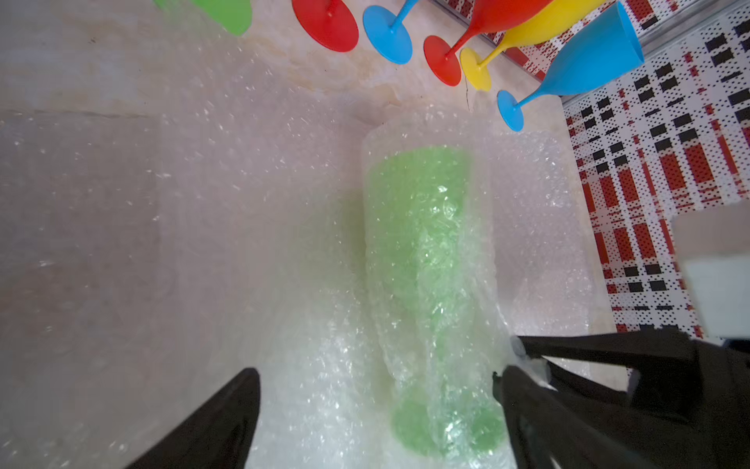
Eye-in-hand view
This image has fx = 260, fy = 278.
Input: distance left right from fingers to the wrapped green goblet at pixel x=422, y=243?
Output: Right: 2.7 centimeters.
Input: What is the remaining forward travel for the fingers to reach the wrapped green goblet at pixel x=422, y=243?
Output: About 7.9 centimeters.
